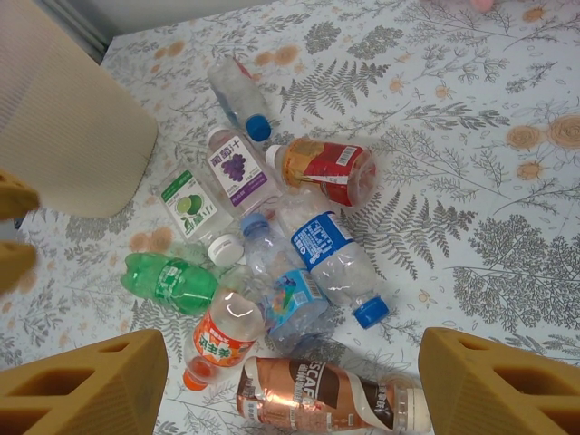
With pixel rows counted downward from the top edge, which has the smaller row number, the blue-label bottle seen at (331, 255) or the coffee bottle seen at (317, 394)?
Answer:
the blue-label bottle
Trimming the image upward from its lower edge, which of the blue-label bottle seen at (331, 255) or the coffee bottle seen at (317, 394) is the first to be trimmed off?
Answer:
the coffee bottle
